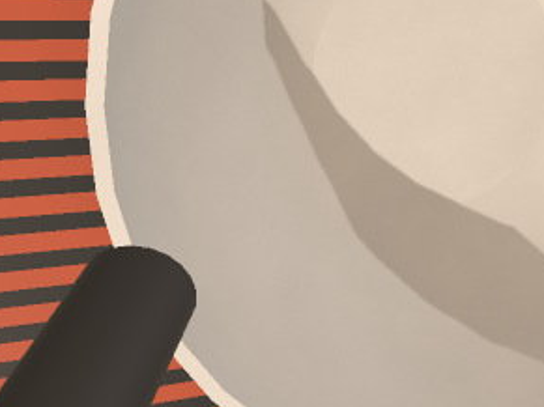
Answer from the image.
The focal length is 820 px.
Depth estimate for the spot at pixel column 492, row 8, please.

22.3 cm

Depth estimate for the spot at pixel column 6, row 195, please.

21.7 cm

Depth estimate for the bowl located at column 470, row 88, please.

22.8 cm

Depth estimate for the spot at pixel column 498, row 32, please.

22.5 cm

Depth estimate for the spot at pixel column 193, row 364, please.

16.8 cm

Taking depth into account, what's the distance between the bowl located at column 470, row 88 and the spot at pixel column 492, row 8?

2.3 cm

